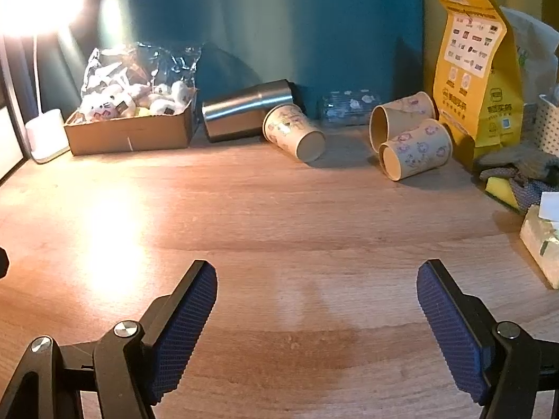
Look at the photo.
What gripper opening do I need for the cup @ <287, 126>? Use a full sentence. The physical width of the cup @ <287, 126> comes out to 58 millimetres.
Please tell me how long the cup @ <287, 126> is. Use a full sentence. The true length of the cup @ <287, 126>, not its pixel size, is 103 millimetres.
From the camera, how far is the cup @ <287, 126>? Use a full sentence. The cup @ <287, 126> appears at a camera distance of 466 millimetres.
